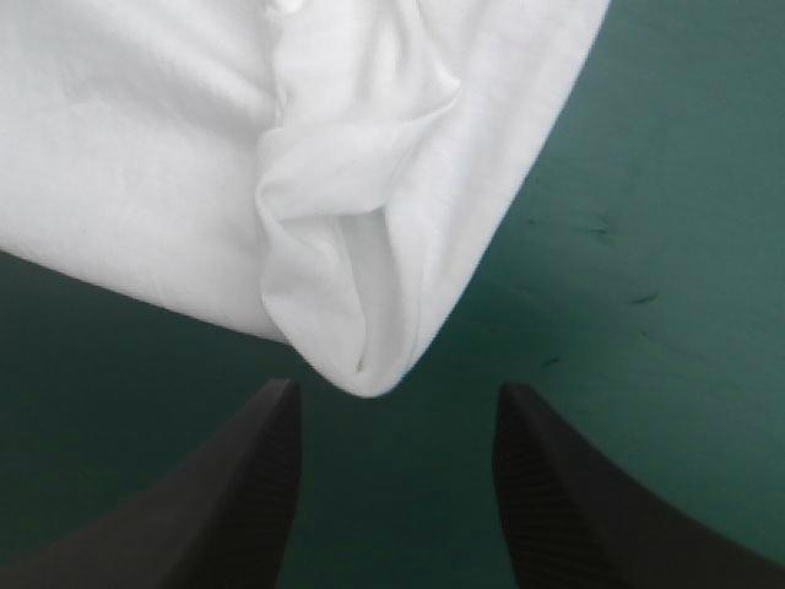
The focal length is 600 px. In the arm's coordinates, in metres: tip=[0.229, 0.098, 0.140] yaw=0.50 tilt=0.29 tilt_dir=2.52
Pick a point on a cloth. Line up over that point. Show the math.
Cloth: pixel (296, 172)
Going straight down, the gripper lands at: (416, 367)
Error right in the image ≈ -0.033 m
Error up in the image ≈ 0.053 m
Image right, in the arm's axes = (cos(yaw), sin(yaw)) = (cos(0.50), sin(0.50)) = (0.878, 0.479)
Image up, in the arm's axes = (-sin(yaw), cos(yaw)) = (-0.479, 0.878)
Move = error right · image right + error up · image up = -0.033 · (0.878, 0.479) + 0.053 · (-0.479, 0.878) = (-0.054, 0.031) m
New position = tip + move = (0.229, 0.098) + (-0.054, 0.031) = (0.175, 0.129) m
Length of the move = √((-0.054)² + 0.031²) = 0.062 m
Lined up before moving (within 0.02 m)? 0.062 ≥ 0.02, so no
